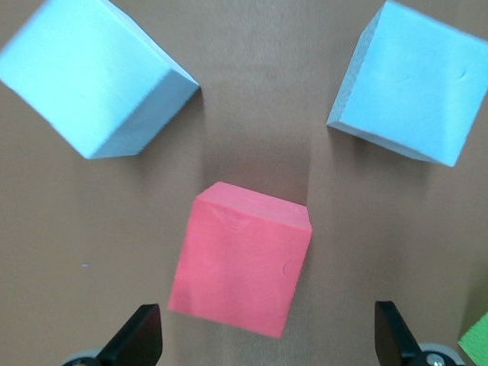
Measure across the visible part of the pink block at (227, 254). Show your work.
Actual size ≈ 5.9 cm
Endpoints: (184, 242), (300, 274)
Apparent size = √((300 - 184)² + (274 - 242)²) = 120 px
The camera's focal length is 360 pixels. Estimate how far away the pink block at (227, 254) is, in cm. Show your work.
Distance from the camera = focal length × actual size / apparent size = 360 × 5.9 / 120 = 17.7 cm
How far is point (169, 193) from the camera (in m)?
0.23
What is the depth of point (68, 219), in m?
0.23
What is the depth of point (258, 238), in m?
0.18
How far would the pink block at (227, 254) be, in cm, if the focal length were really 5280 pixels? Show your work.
Distance from the camera = focal length × actual size / apparent size = 5280 × 5.9 / 120 = 259.6 cm
